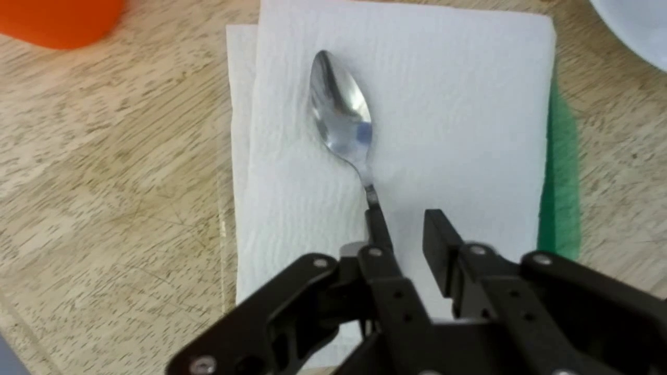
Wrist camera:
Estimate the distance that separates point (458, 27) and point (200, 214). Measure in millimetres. ~157 millimetres
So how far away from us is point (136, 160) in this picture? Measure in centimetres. Roughly 18.7 centimetres.
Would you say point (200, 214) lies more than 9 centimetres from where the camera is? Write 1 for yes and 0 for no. 1
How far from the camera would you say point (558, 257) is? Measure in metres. Around 0.121 metres.
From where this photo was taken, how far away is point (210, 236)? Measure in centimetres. I'd estimate 18.9 centimetres.
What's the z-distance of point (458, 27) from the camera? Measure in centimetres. I'd say 18.9 centimetres.
